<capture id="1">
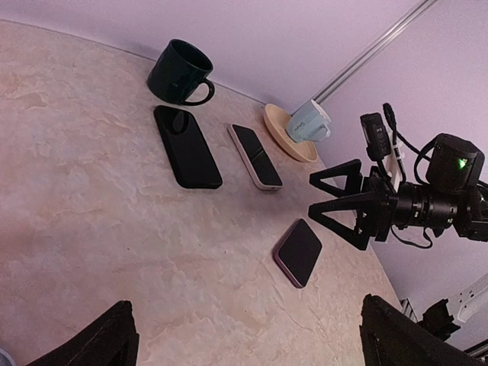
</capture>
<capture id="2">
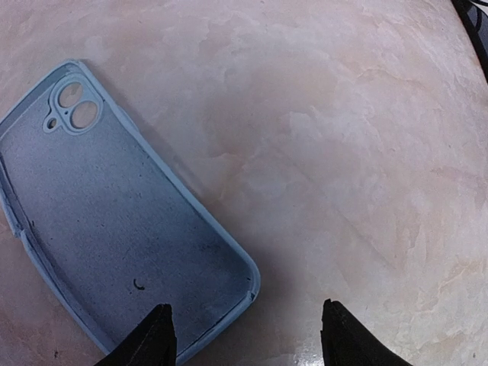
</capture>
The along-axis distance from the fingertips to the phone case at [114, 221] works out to 29 millimetres.
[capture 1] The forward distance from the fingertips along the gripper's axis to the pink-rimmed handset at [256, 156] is 415 millimetres.
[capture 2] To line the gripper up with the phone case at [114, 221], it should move 59 millimetres left and 24 millimetres up.
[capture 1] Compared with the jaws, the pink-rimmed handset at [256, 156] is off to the right.
